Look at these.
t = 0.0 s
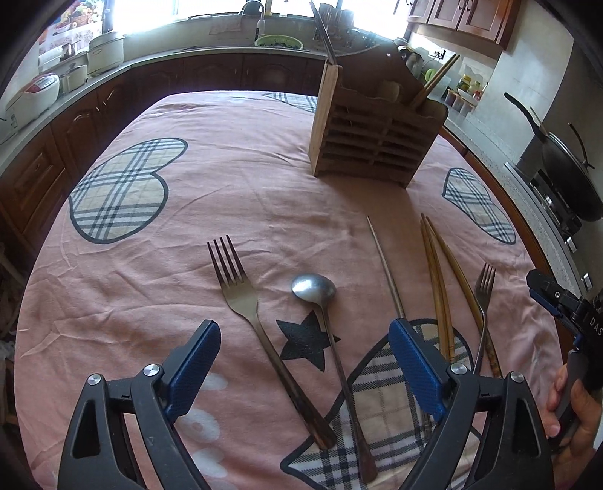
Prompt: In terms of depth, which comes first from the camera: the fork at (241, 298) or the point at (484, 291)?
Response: The fork at (241, 298).

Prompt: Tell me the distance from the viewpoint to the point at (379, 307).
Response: Depth: 7 inches.

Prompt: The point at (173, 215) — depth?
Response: 8 inches, roughly.

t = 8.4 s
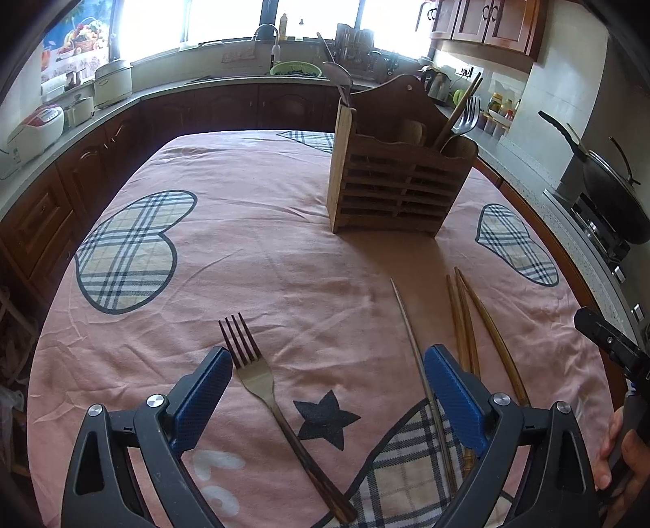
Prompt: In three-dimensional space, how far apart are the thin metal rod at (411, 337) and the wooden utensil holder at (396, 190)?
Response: Estimated: 6 inches.

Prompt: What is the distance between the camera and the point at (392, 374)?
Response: The depth is 7 inches.

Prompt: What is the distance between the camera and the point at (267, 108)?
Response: Close to 42 inches.

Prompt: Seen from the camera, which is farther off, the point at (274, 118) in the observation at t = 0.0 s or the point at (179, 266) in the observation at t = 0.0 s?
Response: The point at (274, 118) in the observation at t = 0.0 s is deeper.

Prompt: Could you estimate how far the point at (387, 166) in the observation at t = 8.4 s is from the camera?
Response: 9 inches or so.

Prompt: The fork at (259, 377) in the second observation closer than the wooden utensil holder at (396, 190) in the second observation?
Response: Yes

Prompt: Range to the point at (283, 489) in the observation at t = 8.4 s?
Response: The depth is 5 inches.

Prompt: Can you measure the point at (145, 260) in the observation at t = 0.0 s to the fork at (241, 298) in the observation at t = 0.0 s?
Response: 4 inches

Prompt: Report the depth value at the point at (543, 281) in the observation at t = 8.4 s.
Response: Roughly 11 inches from the viewpoint.

